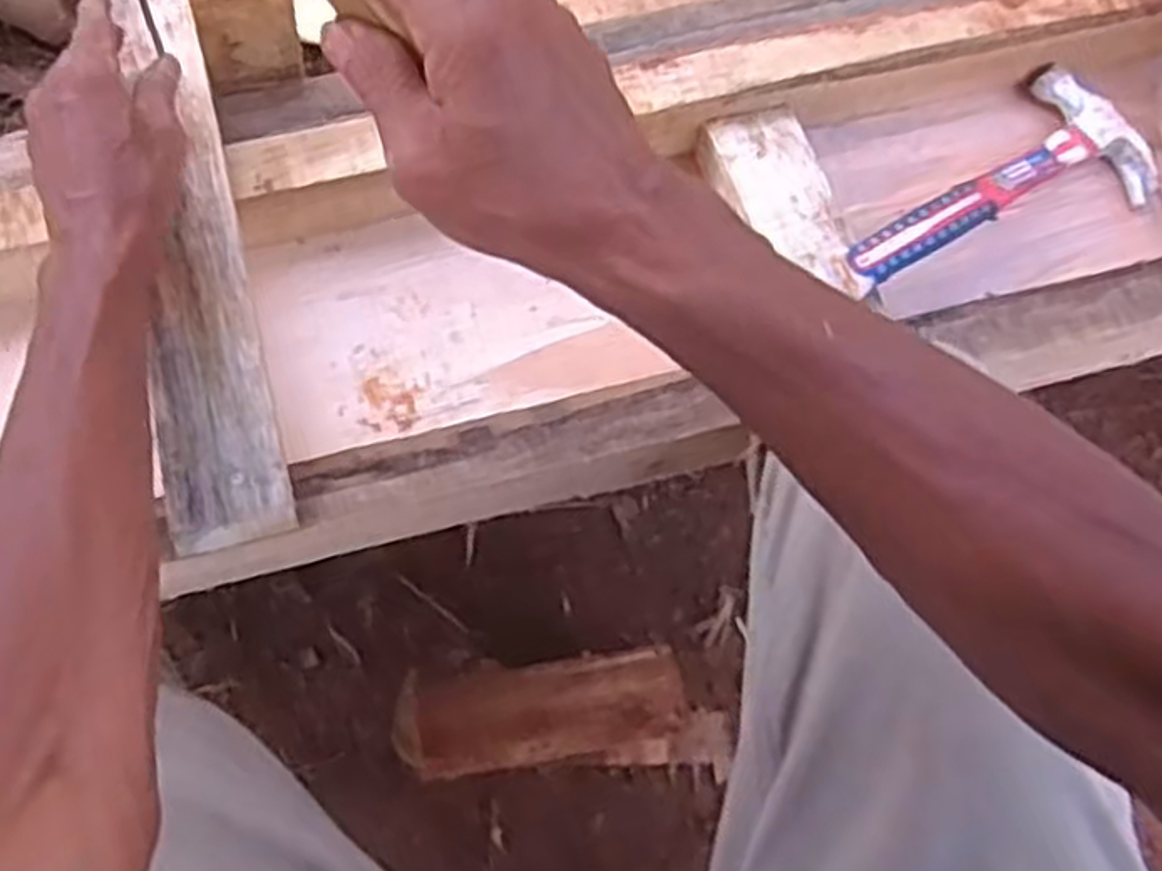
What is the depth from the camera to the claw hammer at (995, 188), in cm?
66.8
